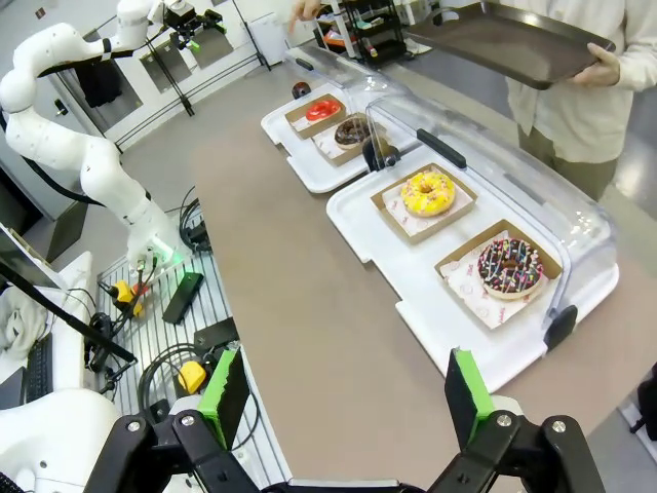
Estimate the distance that separates the sprinkled donut @ (509, 266) and the black handle @ (429, 139). Reply in plain English. -> From the sprinkled donut @ (509, 266) to the black handle @ (429, 139) it is 0.206 metres.
How wide is the yellow donut @ (427, 192), for grasping purposes? Reply in plain English. -> The width of the yellow donut @ (427, 192) is 0.095 metres.
